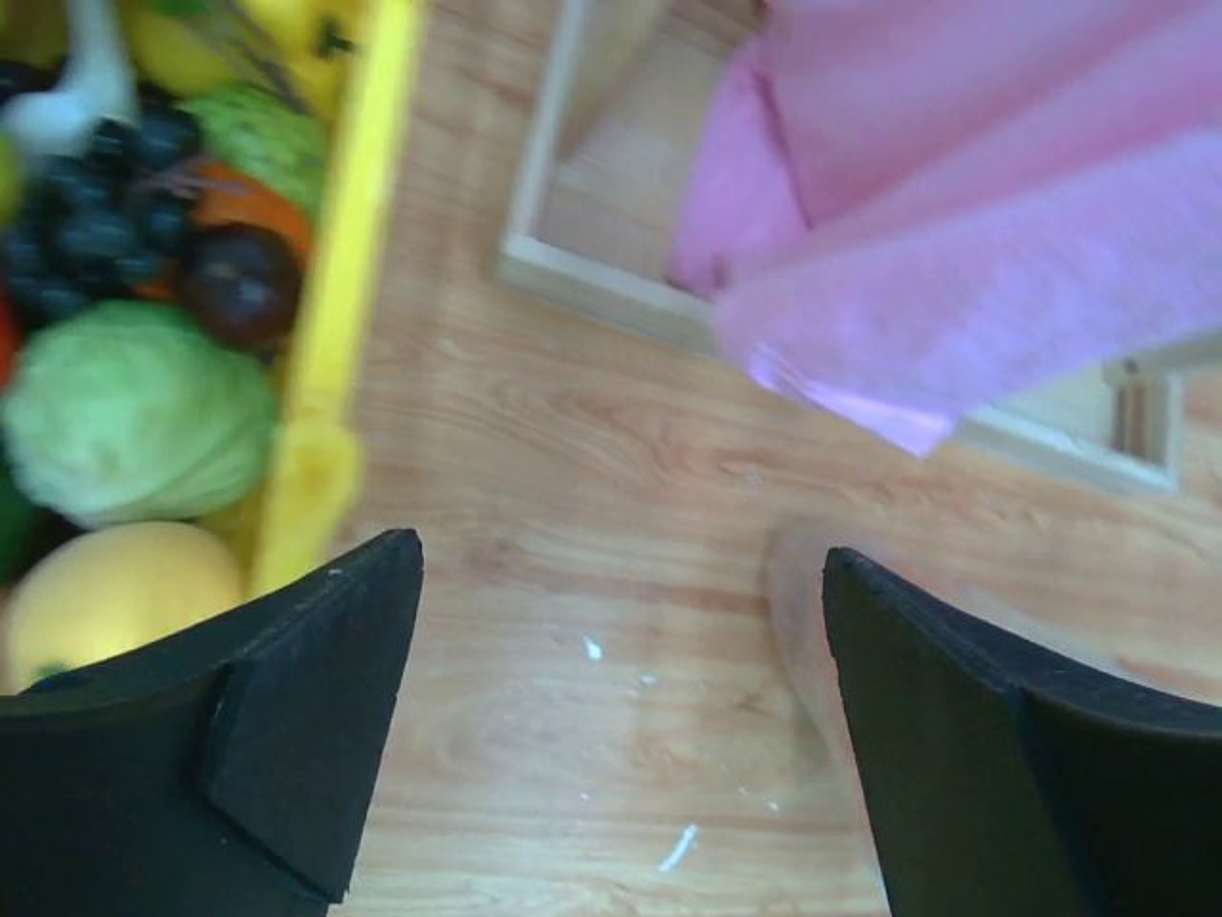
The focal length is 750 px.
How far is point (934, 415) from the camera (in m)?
0.30
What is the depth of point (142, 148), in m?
0.28
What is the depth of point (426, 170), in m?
0.46
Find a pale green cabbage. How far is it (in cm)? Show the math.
Location: (134, 421)
Opposite edges: (128, 303), (147, 518)
Apparent size = sqrt((147 - 128)^2 + (518 - 303)^2) = 216 px
True size ≈ 8.6 cm
Distance = focal length * true size / apparent size = 750 * 8.6 / 216 = 29.9 cm
